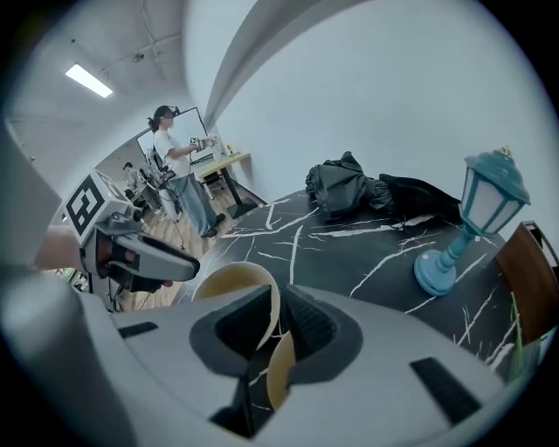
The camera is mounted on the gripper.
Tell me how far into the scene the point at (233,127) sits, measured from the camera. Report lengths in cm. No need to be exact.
The z-distance from the camera to the point at (233,127) is 132cm.
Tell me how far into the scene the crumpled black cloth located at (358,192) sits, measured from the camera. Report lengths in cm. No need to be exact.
The z-distance from the camera to the crumpled black cloth located at (358,192) is 24cm.
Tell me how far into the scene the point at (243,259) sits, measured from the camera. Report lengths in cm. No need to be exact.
The z-distance from the camera to the point at (243,259) is 24cm.
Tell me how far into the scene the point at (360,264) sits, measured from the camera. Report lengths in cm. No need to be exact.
The z-distance from the camera to the point at (360,264) is 18cm.
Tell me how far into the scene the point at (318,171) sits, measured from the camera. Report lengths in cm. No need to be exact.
The z-distance from the camera to the point at (318,171) is 29cm.
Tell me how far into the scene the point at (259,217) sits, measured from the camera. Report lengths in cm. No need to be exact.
The z-distance from the camera to the point at (259,217) is 33cm.
